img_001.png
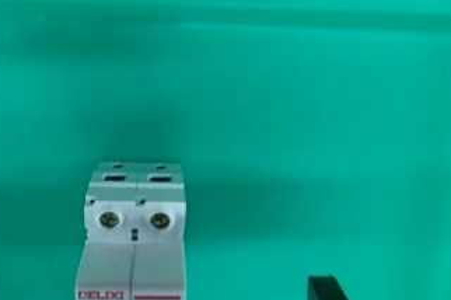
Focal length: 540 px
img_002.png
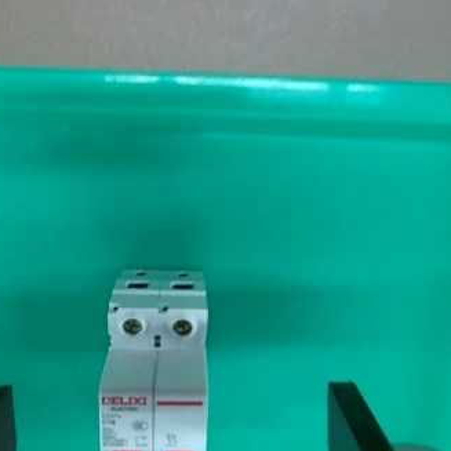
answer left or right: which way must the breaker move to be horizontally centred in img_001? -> Right.
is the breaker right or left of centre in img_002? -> Left.
